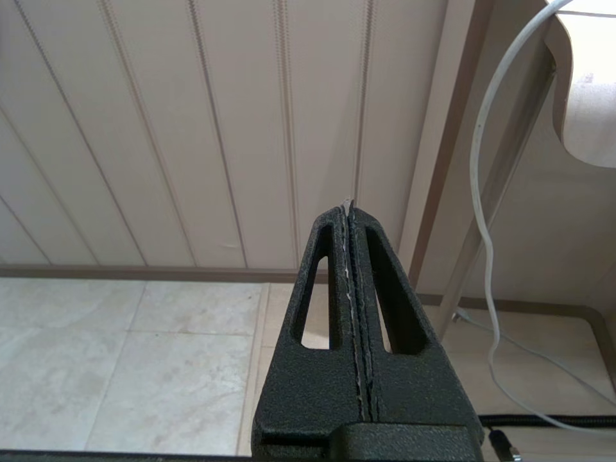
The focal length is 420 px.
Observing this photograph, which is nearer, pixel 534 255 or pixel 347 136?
pixel 347 136

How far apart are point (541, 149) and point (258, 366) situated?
66.6 centimetres

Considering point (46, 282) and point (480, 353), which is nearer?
point (480, 353)

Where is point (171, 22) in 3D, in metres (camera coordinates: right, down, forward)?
(-0.194, -0.297, 0.595)

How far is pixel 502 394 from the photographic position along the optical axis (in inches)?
32.26

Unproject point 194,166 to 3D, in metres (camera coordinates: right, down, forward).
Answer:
(-0.212, -0.120, 0.779)

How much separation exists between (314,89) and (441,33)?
0.199m

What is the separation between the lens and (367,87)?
65.6 centimetres

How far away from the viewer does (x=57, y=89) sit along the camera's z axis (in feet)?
2.205

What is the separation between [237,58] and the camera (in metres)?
0.630

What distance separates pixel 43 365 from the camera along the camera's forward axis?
87.1 centimetres

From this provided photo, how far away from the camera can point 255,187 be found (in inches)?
31.96

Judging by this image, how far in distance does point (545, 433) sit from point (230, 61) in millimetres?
864

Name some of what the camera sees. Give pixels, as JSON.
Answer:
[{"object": "grey-white cord", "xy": [473, 169]}]

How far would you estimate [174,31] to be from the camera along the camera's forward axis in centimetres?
60.3

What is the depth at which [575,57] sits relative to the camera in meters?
0.247

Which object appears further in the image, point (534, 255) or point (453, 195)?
point (534, 255)

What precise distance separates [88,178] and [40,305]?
376 mm
